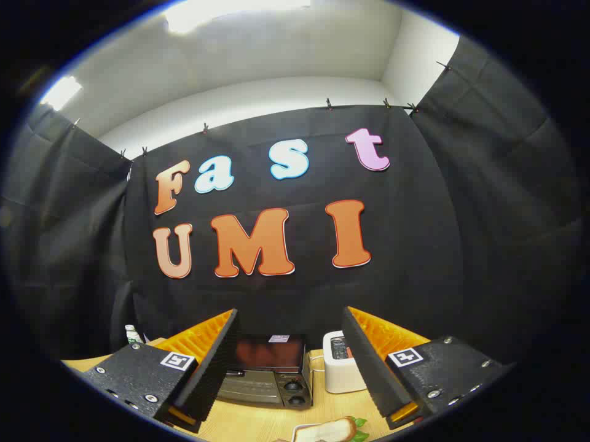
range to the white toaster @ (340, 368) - 0.28m
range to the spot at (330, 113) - 0.93m
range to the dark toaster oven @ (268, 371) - 0.27m
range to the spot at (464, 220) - 0.63m
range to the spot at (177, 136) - 1.08m
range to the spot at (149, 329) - 0.72m
